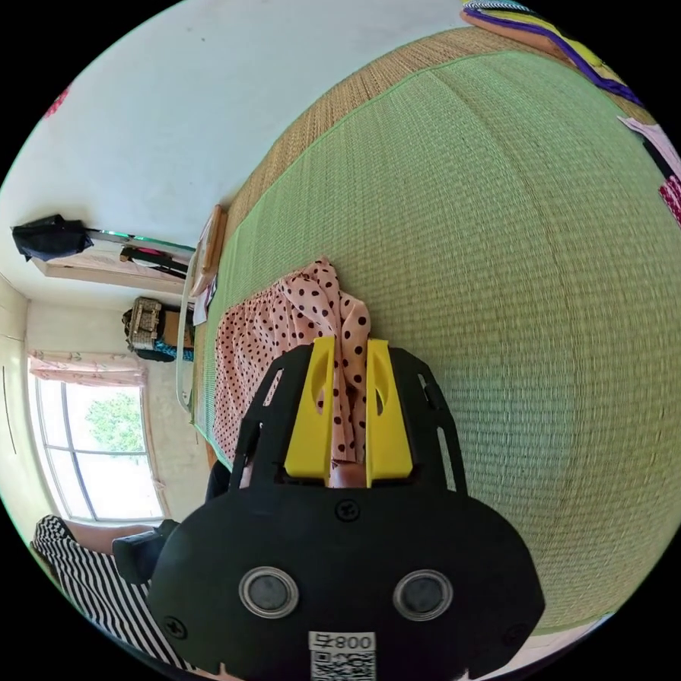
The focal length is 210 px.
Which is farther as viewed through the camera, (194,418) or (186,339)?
(186,339)

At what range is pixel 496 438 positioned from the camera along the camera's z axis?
11.7 cm

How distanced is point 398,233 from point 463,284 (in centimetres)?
9.0

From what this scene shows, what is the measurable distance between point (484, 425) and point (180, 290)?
2.48 metres

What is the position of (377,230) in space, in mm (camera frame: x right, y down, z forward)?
(41, -122, 217)

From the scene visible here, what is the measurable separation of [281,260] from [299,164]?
24.2 centimetres

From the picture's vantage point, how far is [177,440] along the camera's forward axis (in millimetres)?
2352

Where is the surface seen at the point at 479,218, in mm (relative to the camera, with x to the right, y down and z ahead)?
(115, -103, 138)

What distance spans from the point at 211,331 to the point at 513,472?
36.08 inches

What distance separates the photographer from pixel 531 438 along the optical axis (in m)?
0.10

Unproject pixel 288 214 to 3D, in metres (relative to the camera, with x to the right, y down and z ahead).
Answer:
(-0.104, -0.250, 0.375)

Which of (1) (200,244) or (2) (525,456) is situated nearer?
(2) (525,456)

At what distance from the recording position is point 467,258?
0.484 ft

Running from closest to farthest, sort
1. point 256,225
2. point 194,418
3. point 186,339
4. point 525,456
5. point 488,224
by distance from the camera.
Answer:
1. point 525,456
2. point 488,224
3. point 256,225
4. point 194,418
5. point 186,339

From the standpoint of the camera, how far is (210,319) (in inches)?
31.00

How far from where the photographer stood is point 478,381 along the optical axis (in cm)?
13.4

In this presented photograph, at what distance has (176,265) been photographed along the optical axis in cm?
111.1

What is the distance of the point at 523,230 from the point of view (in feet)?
0.37

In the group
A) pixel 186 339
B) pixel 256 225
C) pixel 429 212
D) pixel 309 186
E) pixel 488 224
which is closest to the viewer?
pixel 488 224

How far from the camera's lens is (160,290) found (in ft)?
5.44

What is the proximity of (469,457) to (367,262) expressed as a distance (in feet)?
0.69

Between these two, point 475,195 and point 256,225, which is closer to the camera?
point 475,195

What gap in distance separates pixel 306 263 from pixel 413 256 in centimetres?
17.8
